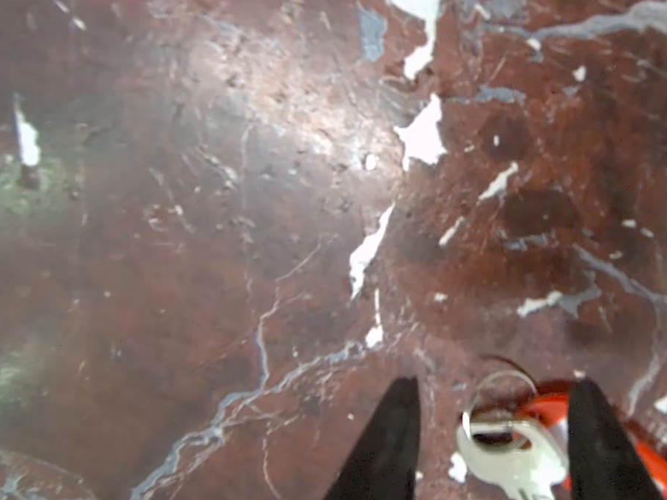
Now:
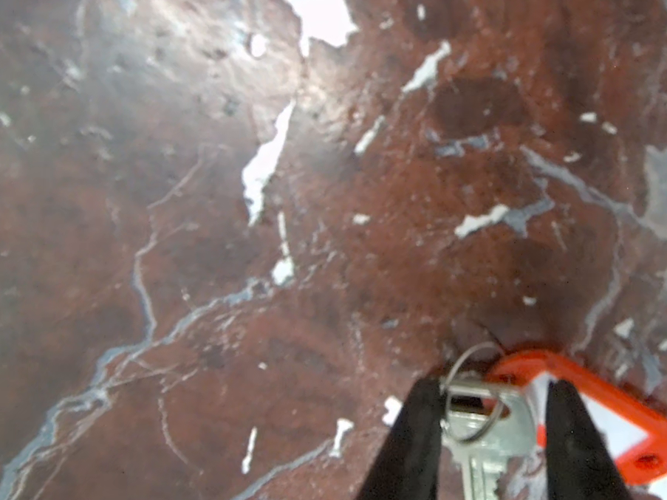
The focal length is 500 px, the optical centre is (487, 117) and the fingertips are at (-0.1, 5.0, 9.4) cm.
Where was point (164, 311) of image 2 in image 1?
[276, 365]
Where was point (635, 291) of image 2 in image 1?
out of view
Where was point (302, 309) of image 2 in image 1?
[387, 370]
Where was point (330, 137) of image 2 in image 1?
[420, 232]
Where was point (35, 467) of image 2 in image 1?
[156, 492]
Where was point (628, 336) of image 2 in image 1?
out of view
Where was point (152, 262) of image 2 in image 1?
[272, 324]
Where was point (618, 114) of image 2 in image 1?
[654, 221]
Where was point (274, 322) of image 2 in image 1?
[363, 379]
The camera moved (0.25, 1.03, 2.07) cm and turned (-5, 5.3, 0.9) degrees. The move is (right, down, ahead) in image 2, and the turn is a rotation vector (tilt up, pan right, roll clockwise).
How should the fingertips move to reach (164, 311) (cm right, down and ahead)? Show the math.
In image 1: (276, 365)
Lens distortion: small
With the camera's turn undone = (276, 365) rotated by (5, -5.3, -0.9) degrees = (233, 326)
Disparity in x = 233 − 164 = 69 px
Pixels from centre = 233 − 487 = -254 px
Depth = (focal length × move right − pixels from centre × move ahead) / disparity = (500 × 0.25 − (-254) × 2.07) / 69 = (125 − (-525.78)) / 69 = 650.78 / 69 = 9.4 cm
Right of the camera ≈ -6.1 cm
Down from the camera ≈ 3.4 cm
From the fingertips = (right, down, depth) − fingertips = (-6.1, 3.4, 9.4) − (-0.1, 5.0, 9.4) = (-6.0, -1.6, 0.0) cm
Between the fingers? no
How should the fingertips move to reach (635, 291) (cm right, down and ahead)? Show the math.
In image 1: out of view, so can't triangulate
Depth by eye ≈ 9.4 cm
Right of the camera ≈ 2.8 cm
Down from the camera ≈ 3.1 cm
From the fingertips = (right, down, depth) − fingertips = (2.8, 3.1, 9.4) − (-0.1, 5.0, 9.4) = (2.9, -1.9, 0.0) cm
Between the fingers? no
